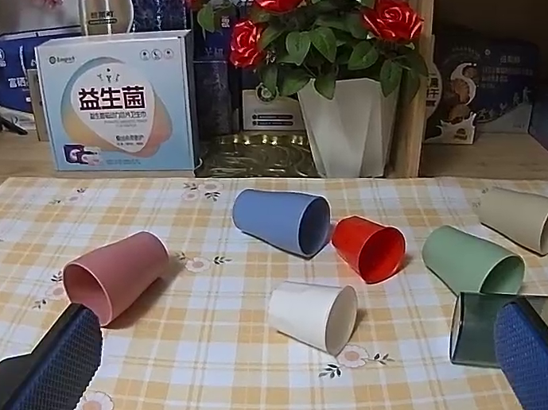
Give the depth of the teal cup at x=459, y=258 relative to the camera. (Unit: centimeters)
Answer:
About 48.4 cm.
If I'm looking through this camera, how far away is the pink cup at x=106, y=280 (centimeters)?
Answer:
About 43.0 cm.
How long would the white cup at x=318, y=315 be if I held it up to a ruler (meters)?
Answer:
About 0.082 m.
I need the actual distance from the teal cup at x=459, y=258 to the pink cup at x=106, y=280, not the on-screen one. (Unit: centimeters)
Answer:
About 35.4 cm.
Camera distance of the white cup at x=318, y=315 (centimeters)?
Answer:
About 40.7 cm.
